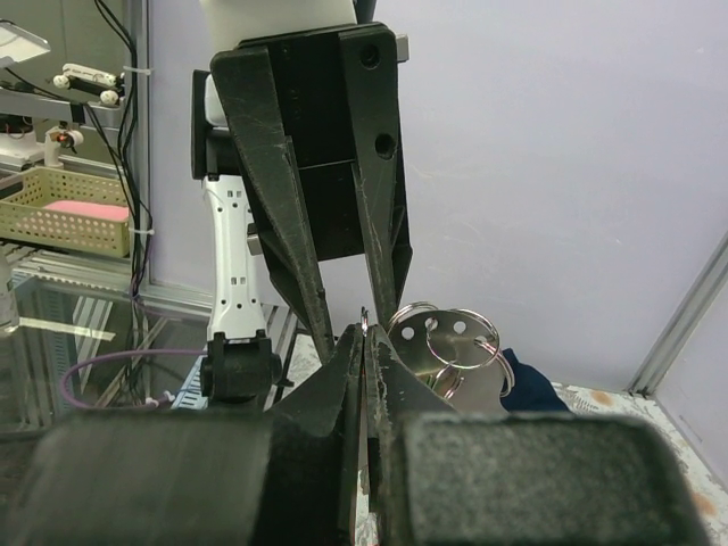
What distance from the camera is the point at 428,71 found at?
667mm

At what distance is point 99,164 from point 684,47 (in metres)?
1.323

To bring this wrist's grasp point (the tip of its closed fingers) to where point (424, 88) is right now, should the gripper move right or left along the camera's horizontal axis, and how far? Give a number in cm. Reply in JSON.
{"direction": "right", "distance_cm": 8.7}

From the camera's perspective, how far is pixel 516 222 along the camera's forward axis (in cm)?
77.2

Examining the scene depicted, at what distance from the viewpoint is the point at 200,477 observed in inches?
1.24

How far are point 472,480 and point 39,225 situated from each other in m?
1.042

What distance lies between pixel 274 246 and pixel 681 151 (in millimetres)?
779

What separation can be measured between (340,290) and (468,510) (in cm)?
81.2

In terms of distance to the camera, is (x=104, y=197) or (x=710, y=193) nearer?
(x=710, y=193)

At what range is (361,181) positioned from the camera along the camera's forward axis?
0.173m

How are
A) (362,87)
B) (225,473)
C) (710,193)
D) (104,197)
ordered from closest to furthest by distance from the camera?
(225,473) < (362,87) < (710,193) < (104,197)

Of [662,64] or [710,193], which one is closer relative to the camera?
[662,64]

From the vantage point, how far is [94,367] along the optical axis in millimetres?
628

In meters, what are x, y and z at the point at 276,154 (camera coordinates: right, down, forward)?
(-0.034, -0.046, 0.167)

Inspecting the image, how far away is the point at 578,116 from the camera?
69.2cm

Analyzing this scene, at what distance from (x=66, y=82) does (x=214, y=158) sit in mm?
1484

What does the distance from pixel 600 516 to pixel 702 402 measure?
98.0 cm

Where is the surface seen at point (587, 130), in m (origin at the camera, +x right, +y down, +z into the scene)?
(0.348, -0.235, 0.700)

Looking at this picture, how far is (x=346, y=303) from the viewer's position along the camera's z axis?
33.49 inches

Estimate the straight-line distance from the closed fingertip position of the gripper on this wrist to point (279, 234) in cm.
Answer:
5.1

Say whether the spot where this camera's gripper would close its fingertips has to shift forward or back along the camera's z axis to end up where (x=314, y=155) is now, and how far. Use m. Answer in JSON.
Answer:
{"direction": "forward", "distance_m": 0.034}

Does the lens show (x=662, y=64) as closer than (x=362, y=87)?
No

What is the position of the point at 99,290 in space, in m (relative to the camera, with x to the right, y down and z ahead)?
(-0.480, 0.022, 0.789)

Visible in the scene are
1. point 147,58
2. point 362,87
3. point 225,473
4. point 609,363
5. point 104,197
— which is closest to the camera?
point 225,473

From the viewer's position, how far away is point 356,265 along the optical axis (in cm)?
81.5

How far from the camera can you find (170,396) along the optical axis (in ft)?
1.995

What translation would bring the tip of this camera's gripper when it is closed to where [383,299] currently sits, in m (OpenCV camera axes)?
(0.006, -0.011, 0.015)
